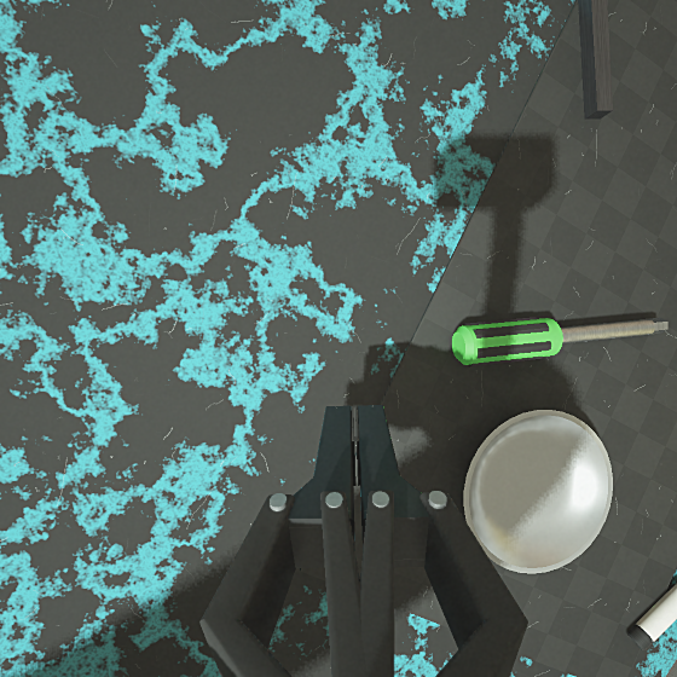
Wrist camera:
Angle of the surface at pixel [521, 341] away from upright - 81 degrees
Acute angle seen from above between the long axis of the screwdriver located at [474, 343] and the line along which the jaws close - 3 degrees
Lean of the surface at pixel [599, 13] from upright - 89 degrees
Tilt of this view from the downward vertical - 9 degrees
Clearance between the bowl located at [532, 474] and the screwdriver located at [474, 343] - 2.7 centimetres
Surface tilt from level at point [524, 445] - 1 degree
